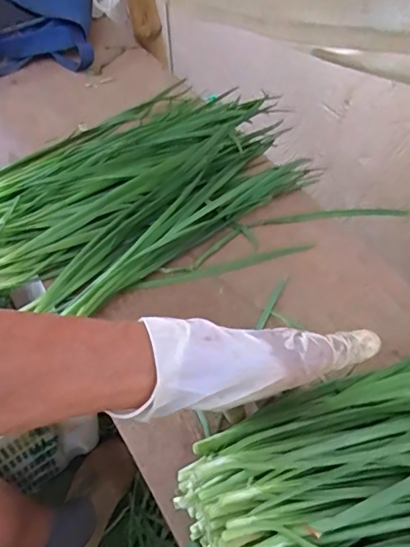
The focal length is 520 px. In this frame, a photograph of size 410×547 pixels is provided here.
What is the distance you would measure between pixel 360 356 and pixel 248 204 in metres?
0.318

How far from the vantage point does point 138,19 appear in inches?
35.65

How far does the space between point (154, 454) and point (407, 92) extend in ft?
2.067

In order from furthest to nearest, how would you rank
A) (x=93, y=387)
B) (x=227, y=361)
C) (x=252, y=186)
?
(x=252, y=186)
(x=227, y=361)
(x=93, y=387)

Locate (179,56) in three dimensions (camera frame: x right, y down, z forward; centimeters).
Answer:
(-6.4, -49.8, 124.0)

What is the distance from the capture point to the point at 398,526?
1.118ft

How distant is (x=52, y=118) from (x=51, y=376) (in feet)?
1.940

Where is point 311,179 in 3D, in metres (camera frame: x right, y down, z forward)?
(0.132, -0.118, 0.690)

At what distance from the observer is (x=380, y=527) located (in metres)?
0.340

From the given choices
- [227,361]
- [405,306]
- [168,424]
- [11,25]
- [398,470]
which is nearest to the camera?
[227,361]

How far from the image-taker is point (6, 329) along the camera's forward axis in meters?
0.259

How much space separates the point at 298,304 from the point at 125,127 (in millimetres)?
372

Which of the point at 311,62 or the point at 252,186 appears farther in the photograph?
the point at 311,62

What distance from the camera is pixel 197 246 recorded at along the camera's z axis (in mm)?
607

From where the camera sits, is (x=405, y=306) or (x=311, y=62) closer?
(x=405, y=306)

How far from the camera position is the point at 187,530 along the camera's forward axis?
40.4cm

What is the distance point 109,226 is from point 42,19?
1.626 feet

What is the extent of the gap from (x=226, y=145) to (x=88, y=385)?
1.644ft

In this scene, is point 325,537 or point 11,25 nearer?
point 325,537

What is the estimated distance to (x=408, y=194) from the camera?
0.869m

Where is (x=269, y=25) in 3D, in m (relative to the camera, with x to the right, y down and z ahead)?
(0.074, -0.294, 0.657)

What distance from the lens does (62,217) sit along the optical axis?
1.955 feet

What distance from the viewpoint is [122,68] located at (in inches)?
34.61
